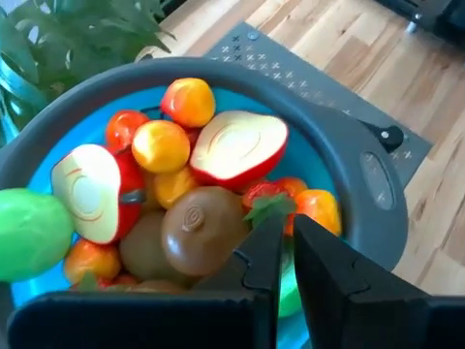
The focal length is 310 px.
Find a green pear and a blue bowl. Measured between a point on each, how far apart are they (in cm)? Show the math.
Green pear: pixel (8, 233), depth ~ 14.7 cm
Blue bowl: pixel (352, 126), depth ~ 19.1 cm
Gap in the image plane ~ 18.5 cm
Depth gap = 19.1 - 14.7 = 4.4 cm
Straight-line distance = sqrt(gap in the image plane**2 + depth gap**2) = sqrt(18.5**2 + 4.4**2) = 19.0 cm
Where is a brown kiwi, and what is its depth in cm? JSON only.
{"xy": [202, 228], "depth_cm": 15.5}
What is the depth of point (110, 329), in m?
0.036
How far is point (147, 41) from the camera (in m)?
0.260
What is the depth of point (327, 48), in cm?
49.8
